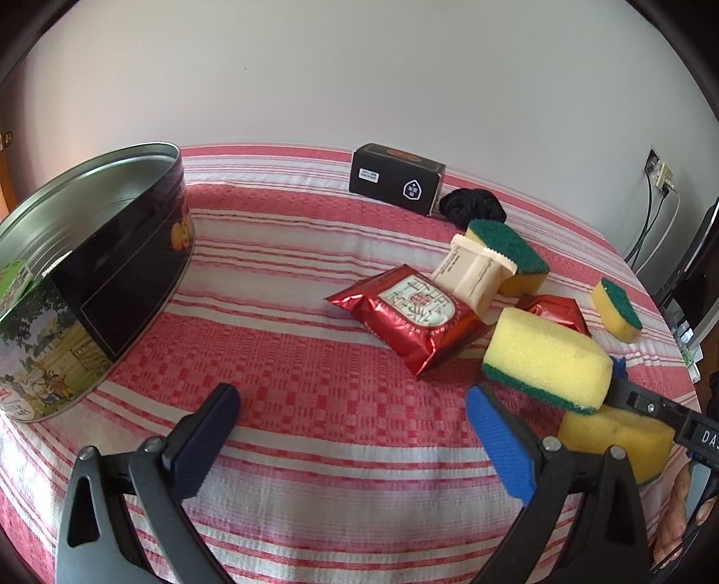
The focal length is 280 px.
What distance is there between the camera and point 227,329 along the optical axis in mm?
135

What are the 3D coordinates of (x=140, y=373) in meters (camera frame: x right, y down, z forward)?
(-0.106, 0.034, 0.106)

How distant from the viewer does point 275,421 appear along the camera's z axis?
4.24 inches

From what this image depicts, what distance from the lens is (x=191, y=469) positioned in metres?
0.062

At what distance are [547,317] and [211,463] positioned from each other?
0.661 feet

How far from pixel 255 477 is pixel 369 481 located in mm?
46

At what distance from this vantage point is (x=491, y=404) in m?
0.089

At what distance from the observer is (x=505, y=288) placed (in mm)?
180

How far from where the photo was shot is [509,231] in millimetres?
204

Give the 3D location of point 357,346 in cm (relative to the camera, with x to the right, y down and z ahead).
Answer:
(0.3, 2.0, 14.1)

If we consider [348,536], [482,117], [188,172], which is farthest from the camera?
[482,117]

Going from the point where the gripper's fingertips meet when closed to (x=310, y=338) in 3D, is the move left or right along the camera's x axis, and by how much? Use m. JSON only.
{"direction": "left", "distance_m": 0.021}

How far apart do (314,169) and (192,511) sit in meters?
0.339

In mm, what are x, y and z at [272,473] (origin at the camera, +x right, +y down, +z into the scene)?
(-31, 66, 92)

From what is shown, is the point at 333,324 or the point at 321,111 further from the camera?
the point at 321,111

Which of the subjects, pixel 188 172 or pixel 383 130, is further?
pixel 383 130

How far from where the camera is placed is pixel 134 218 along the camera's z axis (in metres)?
0.096

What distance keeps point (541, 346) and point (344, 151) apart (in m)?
0.388

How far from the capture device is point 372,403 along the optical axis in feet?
0.393

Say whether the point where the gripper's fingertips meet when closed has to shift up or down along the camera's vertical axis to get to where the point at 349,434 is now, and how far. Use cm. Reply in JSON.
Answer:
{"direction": "down", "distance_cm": 1.9}

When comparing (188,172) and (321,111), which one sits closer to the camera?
(188,172)

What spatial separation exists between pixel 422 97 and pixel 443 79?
0.049 metres

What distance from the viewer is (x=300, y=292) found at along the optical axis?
0.526 ft

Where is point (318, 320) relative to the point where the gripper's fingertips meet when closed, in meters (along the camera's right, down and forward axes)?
(-0.017, -0.028, 0.018)

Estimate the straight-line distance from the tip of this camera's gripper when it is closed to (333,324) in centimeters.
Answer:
3.2

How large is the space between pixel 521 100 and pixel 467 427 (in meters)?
0.497

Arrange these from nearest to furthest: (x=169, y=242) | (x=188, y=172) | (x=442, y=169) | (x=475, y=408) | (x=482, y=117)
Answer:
(x=475, y=408)
(x=169, y=242)
(x=442, y=169)
(x=188, y=172)
(x=482, y=117)
